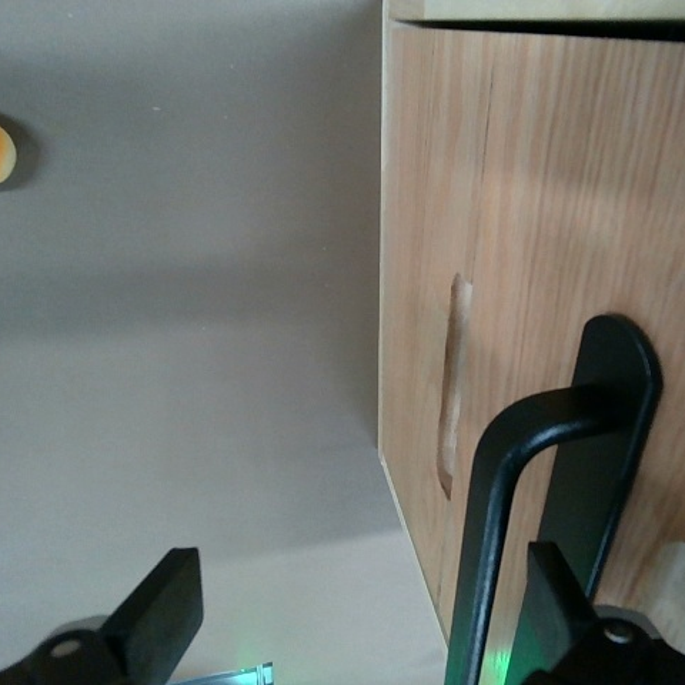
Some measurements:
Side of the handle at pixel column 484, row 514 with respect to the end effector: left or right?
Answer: Right.
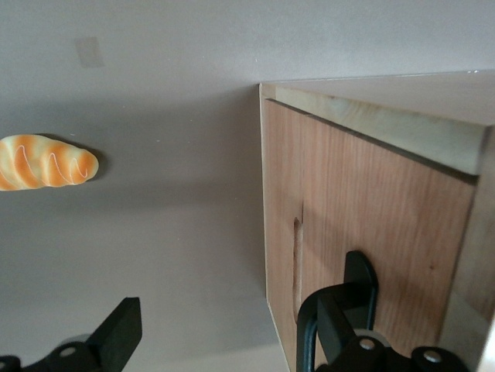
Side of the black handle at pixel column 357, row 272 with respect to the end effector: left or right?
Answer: Right.
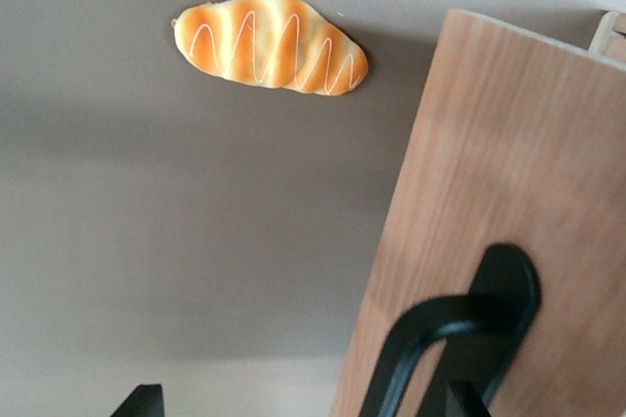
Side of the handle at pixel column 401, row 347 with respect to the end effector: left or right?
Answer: Right.
